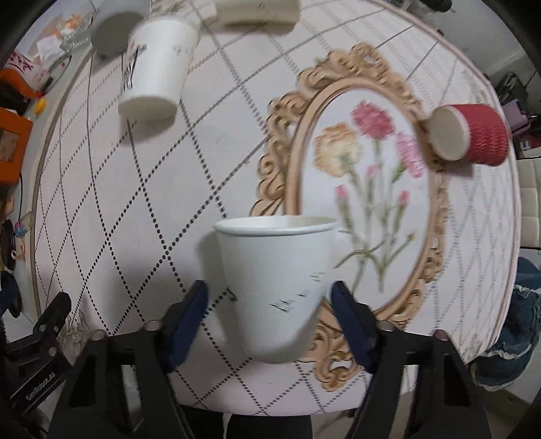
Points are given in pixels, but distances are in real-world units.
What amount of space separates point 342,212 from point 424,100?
21.0 cm

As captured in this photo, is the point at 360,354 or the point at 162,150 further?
the point at 162,150

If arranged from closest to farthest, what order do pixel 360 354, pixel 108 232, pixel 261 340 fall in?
pixel 360 354, pixel 261 340, pixel 108 232

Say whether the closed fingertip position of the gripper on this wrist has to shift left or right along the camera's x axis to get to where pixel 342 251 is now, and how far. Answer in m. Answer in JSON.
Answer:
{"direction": "right", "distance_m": 0.062}

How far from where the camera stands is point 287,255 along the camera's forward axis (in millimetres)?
97

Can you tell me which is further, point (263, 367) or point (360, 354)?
point (263, 367)

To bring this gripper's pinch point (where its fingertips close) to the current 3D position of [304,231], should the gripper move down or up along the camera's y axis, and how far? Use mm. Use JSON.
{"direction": "up", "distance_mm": 35}

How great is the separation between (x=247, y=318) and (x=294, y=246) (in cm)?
5.1

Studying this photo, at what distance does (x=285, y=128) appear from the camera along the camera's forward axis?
16.6cm

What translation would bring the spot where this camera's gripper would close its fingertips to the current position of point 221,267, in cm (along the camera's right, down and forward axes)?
(-4.0, -0.5, 3.6)

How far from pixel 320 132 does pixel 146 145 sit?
0.159 metres

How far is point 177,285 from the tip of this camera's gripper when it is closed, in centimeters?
8.8

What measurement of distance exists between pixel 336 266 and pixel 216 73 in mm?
218

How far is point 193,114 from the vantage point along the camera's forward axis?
160mm

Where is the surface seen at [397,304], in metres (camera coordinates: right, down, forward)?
(0.133, 0.078, 0.176)

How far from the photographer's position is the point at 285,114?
16.5cm

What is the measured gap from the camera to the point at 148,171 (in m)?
0.159

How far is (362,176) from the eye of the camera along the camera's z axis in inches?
6.72

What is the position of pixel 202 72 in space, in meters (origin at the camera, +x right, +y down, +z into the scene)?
(-0.067, -0.159, 0.159)

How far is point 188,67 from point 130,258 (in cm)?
18.5

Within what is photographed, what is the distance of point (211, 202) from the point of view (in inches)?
6.43

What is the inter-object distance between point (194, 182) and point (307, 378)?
217mm

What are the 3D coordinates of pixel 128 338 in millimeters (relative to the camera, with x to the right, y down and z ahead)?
(-57, 44, 61)

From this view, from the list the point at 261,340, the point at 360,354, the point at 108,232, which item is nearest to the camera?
the point at 360,354

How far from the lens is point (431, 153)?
0.176 meters

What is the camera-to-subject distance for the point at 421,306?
0.587 ft

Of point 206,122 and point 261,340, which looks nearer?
point 261,340
